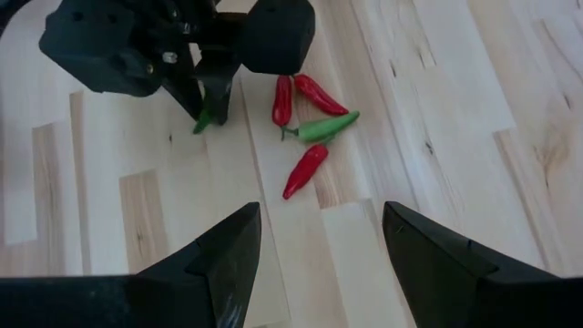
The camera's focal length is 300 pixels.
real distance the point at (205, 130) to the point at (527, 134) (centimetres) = 27.9
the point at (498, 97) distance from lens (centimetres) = 25.0
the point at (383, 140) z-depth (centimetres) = 25.5
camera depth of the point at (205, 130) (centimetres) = 27.6
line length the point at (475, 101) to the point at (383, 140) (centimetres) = 8.6
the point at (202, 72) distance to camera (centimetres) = 20.9
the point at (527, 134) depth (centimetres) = 24.2
